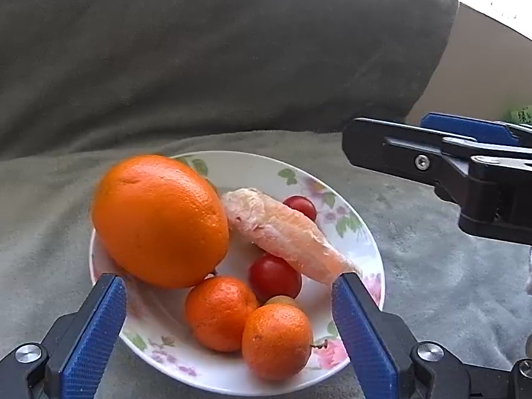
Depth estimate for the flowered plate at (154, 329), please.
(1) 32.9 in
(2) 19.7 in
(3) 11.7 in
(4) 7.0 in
(4)
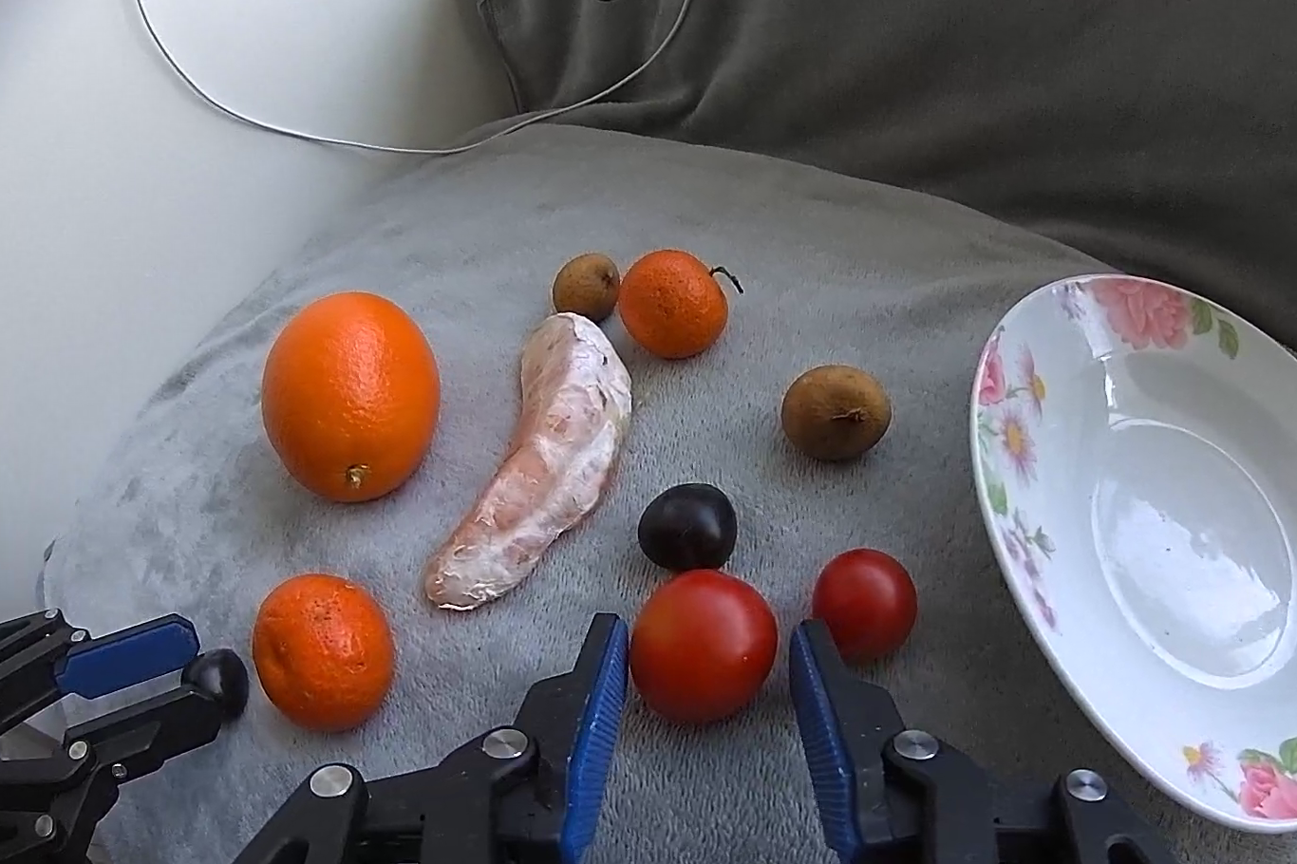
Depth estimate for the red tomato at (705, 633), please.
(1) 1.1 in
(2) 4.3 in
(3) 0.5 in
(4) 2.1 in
(2)
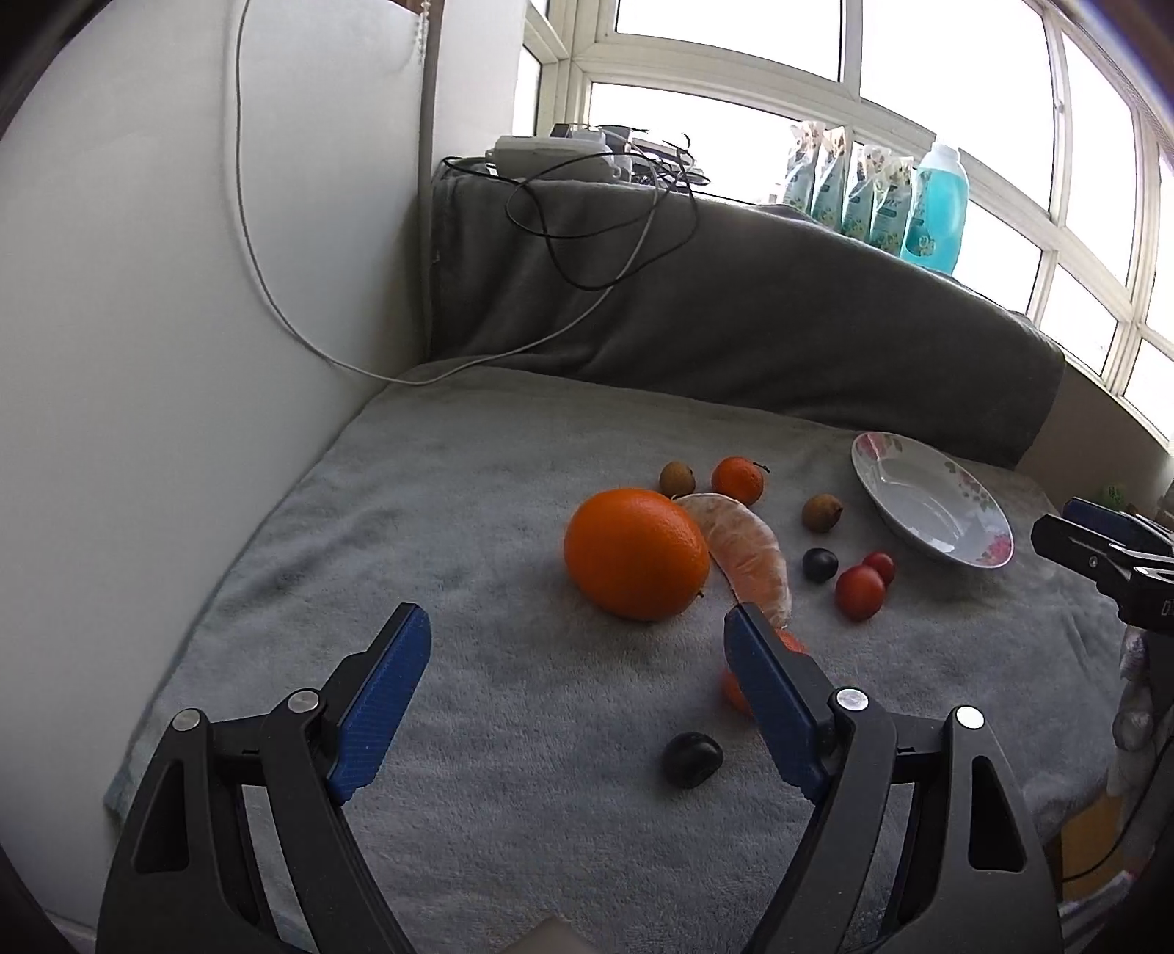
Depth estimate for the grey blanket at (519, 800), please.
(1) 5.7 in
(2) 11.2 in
(1)
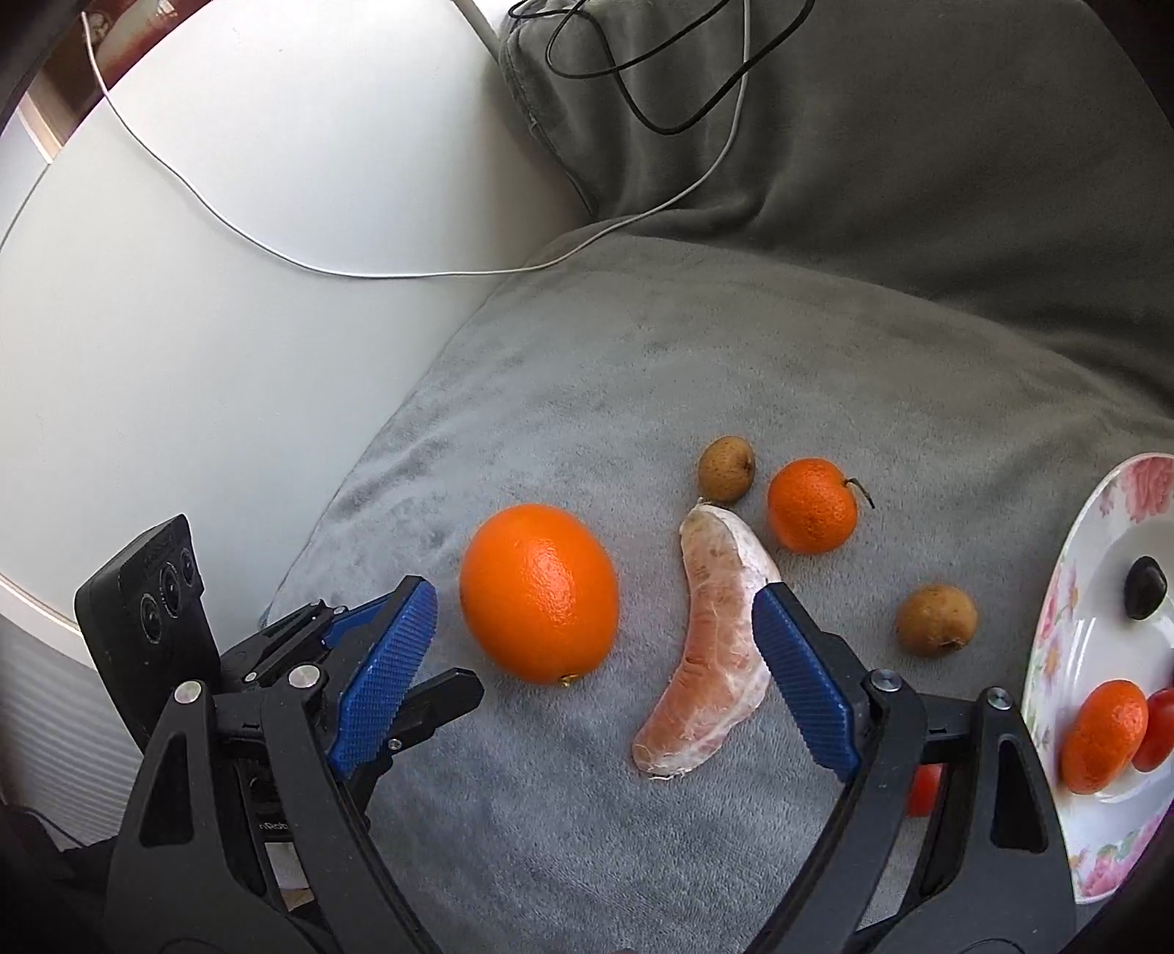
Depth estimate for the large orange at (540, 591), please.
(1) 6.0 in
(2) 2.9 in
(1)
